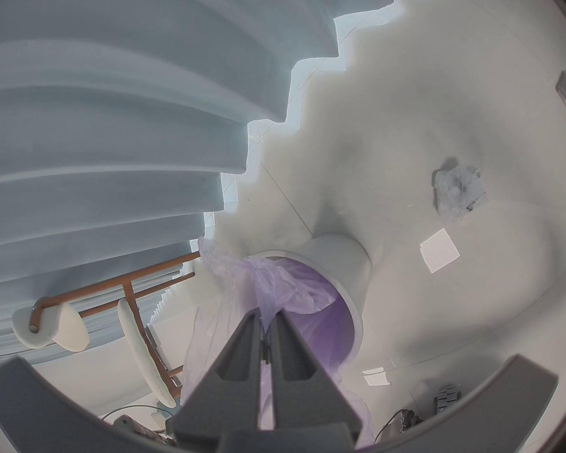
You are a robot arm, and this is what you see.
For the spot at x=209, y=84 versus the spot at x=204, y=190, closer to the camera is the spot at x=209, y=84.
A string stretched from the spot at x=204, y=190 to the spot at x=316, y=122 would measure 40.4 cm.
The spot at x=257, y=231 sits 59.9 cm from the camera.
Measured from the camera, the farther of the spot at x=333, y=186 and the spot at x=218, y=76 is the spot at x=333, y=186.
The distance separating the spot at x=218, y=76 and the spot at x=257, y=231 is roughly 45.1 cm.
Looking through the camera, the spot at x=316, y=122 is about 42.4 cm away.
